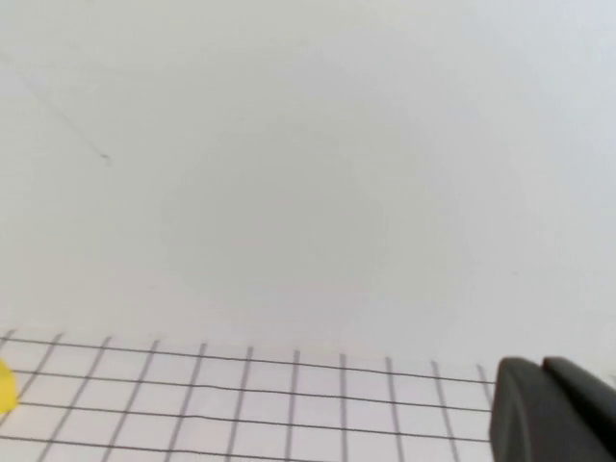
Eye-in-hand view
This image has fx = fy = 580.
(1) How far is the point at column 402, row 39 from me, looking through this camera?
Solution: about 0.459 m
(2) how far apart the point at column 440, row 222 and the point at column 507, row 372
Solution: about 0.437 m
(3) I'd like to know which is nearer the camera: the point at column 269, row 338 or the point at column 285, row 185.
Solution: the point at column 285, row 185
